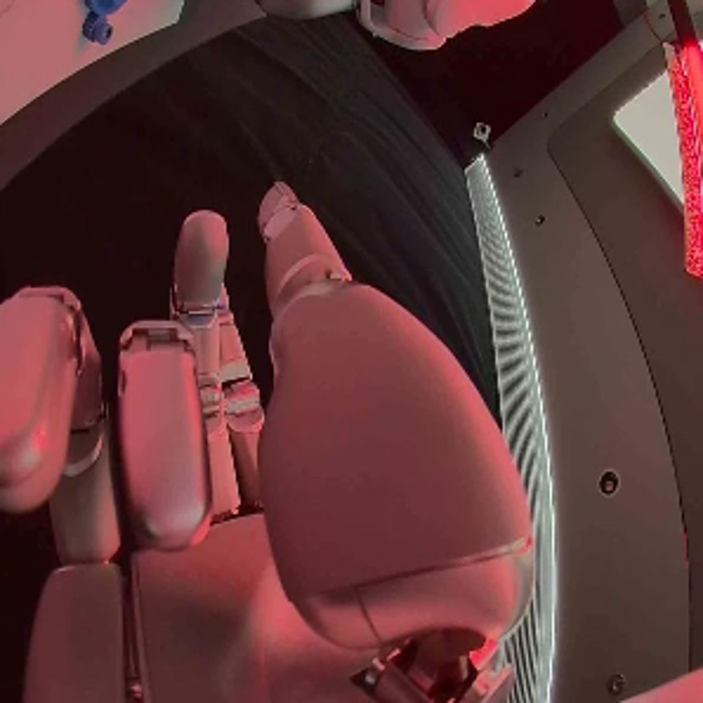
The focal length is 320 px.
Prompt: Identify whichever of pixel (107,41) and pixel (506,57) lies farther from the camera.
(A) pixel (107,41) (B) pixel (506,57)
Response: (B)

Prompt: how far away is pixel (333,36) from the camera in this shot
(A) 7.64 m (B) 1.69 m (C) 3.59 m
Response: (B)

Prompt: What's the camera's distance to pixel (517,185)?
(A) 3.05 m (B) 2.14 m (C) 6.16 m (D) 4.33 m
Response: (B)

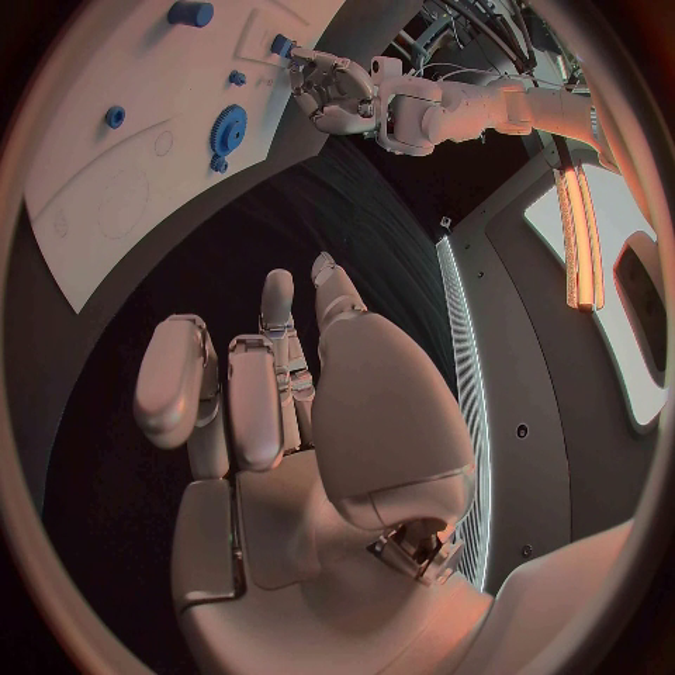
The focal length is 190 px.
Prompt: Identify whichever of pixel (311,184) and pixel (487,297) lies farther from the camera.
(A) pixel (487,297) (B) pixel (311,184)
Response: (A)

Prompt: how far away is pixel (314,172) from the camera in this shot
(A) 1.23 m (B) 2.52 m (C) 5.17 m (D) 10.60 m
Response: (A)

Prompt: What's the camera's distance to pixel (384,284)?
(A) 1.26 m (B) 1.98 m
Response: (A)

